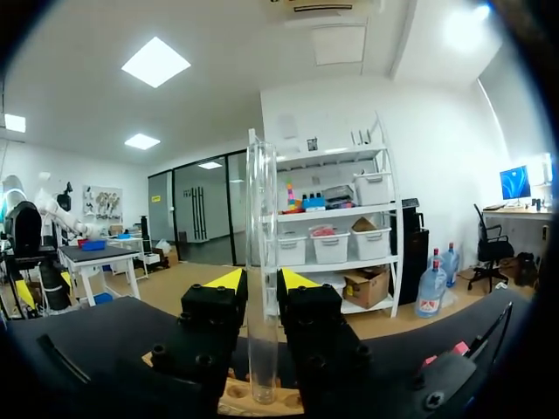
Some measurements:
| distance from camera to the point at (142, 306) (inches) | 16 |
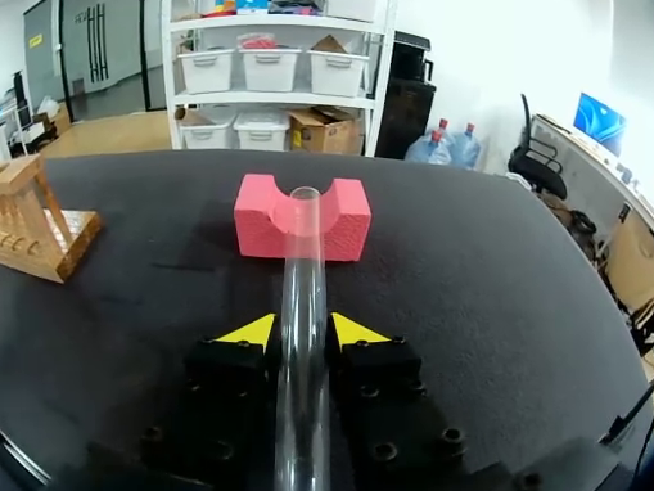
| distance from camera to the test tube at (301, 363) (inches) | 4 |
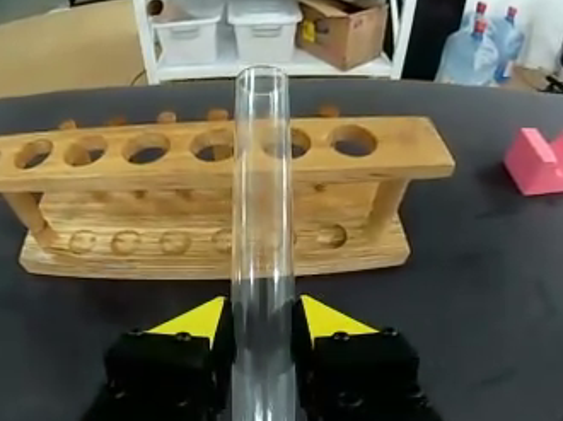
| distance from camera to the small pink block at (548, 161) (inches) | 9 |
